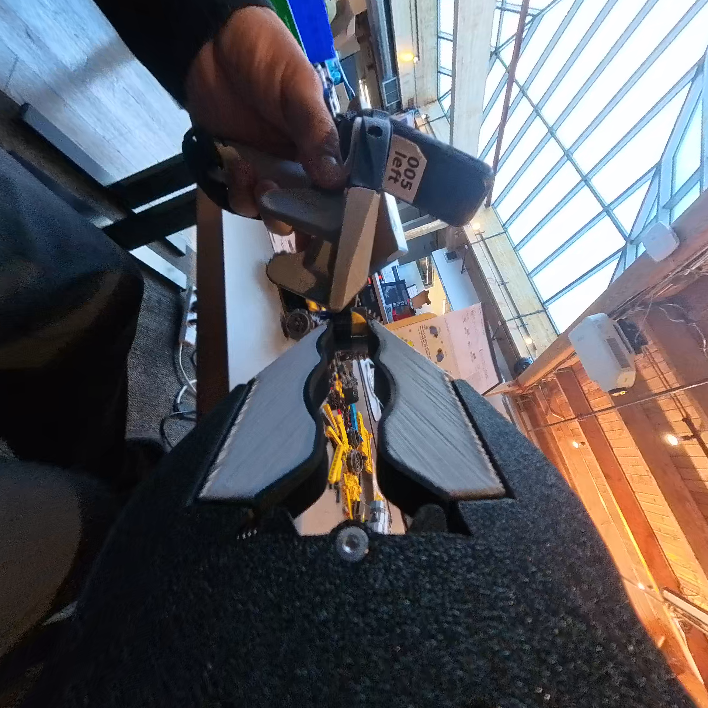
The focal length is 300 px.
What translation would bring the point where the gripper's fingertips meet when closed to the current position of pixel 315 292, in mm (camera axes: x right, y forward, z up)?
(-24, 34, 24)

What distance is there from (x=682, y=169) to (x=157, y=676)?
262.67 inches

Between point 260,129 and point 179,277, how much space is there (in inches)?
48.05

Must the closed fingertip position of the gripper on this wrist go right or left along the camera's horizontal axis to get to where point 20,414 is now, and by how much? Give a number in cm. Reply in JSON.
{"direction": "left", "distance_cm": 35.1}

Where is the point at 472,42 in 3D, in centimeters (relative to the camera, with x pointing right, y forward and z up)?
(176.5, 443.7, 465.2)

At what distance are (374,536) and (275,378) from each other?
58 mm

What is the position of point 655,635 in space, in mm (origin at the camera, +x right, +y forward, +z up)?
(4814, 4744, -4502)

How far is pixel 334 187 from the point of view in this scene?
0.16 metres

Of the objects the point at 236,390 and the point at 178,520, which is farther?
the point at 236,390

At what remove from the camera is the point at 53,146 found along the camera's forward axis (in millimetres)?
841

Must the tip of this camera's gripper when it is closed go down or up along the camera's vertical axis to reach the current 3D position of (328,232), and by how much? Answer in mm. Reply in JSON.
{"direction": "up", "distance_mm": 44}

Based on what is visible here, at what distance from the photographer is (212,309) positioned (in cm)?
27.1

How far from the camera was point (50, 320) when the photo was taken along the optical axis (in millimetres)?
288

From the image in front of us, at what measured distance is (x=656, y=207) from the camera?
450.9 centimetres

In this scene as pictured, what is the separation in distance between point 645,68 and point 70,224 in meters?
7.00

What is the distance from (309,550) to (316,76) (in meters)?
0.23

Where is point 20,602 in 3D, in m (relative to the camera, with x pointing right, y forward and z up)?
(-0.185, 0.164, -0.138)

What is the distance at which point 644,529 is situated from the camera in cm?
420.0

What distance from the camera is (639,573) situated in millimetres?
4425

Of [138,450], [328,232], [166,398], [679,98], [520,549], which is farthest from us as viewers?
[679,98]

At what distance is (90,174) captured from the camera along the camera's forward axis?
0.94 m

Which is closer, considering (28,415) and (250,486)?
(250,486)

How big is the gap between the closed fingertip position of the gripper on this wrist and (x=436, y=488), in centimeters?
10.0

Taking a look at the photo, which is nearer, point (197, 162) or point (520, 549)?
point (520, 549)

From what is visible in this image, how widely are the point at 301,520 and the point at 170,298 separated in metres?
1.16

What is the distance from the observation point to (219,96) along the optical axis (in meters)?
0.17

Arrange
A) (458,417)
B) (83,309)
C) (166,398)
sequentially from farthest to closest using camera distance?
(166,398) → (83,309) → (458,417)
